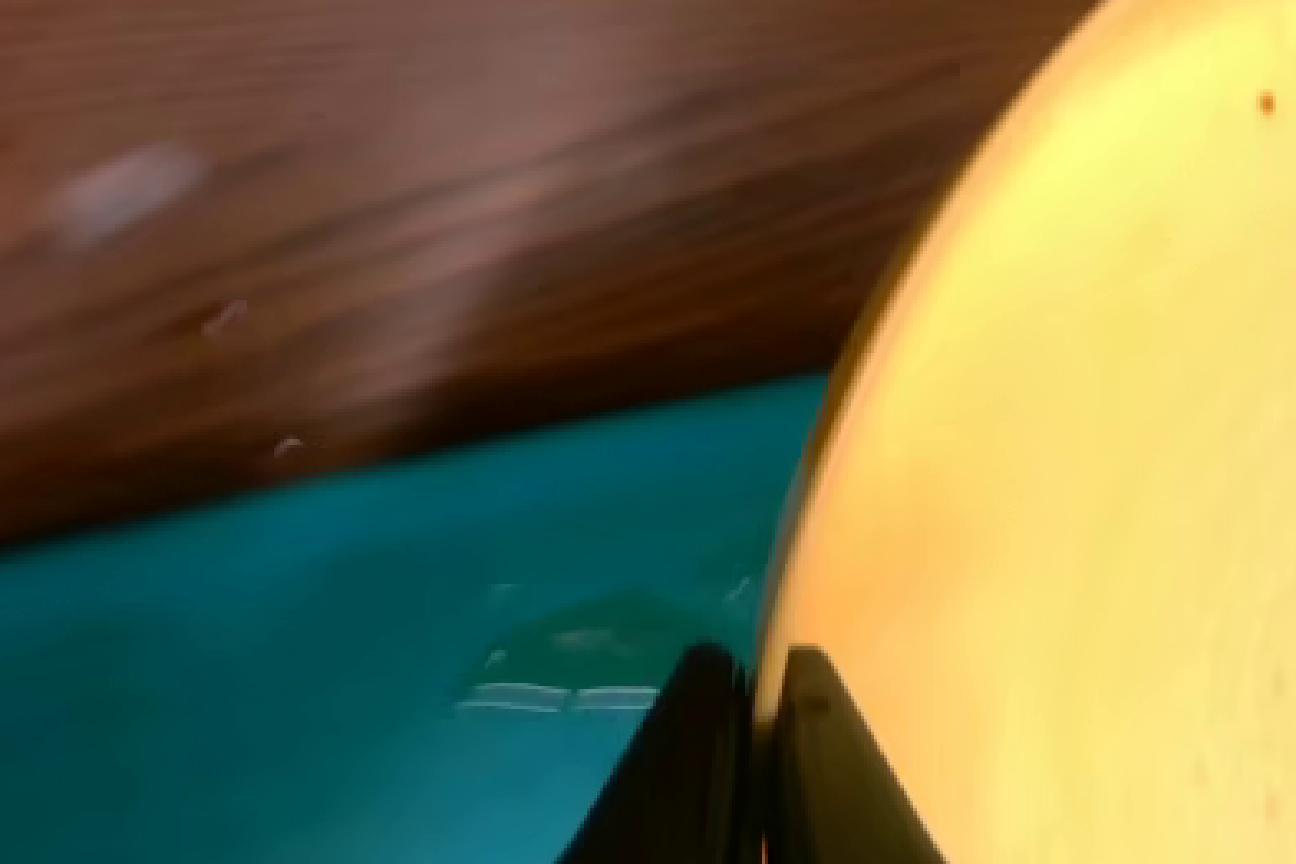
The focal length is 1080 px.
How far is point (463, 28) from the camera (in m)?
0.248
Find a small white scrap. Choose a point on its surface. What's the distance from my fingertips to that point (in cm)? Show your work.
Where the fingertips would meet: at (744, 696), depth ≈ 9.5 cm
Small white scrap: at (143, 179), depth ≈ 22.5 cm
Forward = object depth − fingertip depth = 22.5 − 9.5 = 13.0 cm
Right of the fingertips ≈ -12.8 cm
Down from the fingertips ≈ -6.3 cm
Straight-line distance = √(forward² + right² + down²) = √(13.0² + (-12.8)² + (-6.3)²) = 19.3 cm
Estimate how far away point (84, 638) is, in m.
0.220
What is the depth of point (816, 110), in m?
0.281
